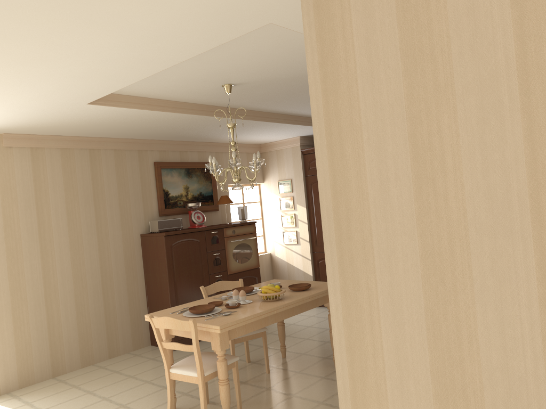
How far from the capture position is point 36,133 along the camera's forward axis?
189 inches

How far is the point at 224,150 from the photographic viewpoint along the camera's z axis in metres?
6.81

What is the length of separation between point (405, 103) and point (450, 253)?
48cm

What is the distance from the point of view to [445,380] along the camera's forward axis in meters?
1.43

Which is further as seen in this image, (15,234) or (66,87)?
(15,234)

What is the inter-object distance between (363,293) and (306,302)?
254cm

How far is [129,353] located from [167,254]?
123cm

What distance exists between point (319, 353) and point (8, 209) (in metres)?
3.40

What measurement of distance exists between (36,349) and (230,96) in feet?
10.4

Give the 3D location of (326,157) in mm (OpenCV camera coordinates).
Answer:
(187, -166, 1666)

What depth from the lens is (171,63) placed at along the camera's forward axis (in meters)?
2.96

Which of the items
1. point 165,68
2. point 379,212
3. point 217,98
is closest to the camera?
point 379,212

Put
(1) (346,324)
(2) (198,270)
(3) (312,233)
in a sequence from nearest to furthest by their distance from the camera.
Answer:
(1) (346,324) < (2) (198,270) < (3) (312,233)

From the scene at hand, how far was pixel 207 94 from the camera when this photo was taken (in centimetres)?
426

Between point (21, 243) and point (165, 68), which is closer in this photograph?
point (165, 68)

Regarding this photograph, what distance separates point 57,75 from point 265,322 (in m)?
2.28

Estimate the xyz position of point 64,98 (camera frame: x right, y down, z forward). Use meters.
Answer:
(-1.56, -0.80, 3.54)

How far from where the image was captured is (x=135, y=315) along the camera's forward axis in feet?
18.3

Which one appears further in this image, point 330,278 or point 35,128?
point 35,128

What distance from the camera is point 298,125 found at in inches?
232

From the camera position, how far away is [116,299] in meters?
5.41

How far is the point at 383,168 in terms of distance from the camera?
4.99ft

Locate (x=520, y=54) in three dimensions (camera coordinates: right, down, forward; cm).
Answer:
(65, -39, 124)
